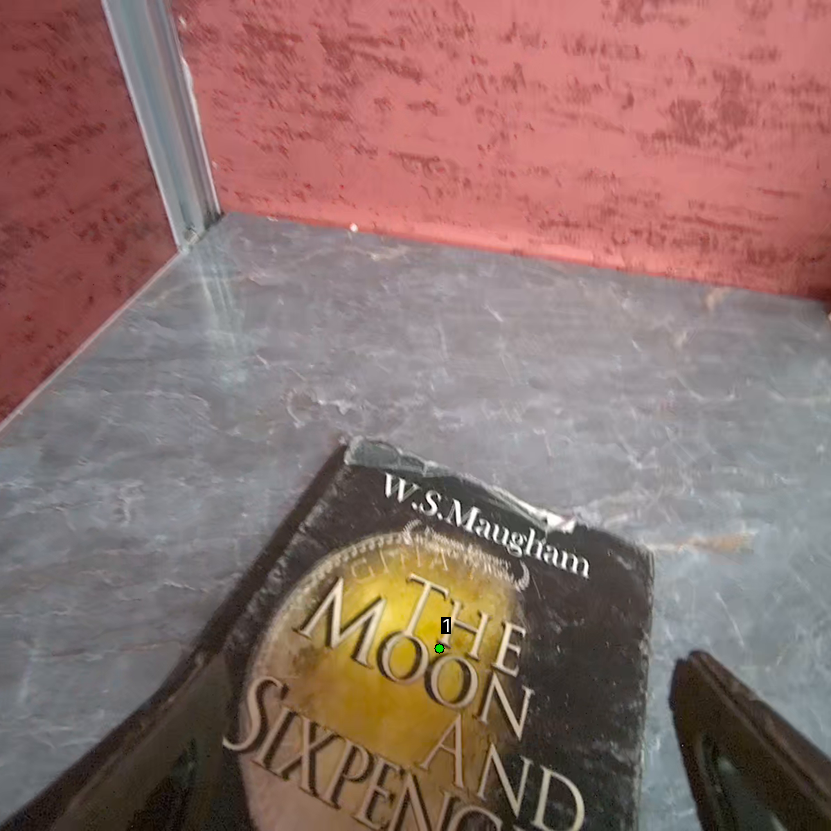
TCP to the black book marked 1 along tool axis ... 49 millimeters
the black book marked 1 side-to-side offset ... 4 millimeters left
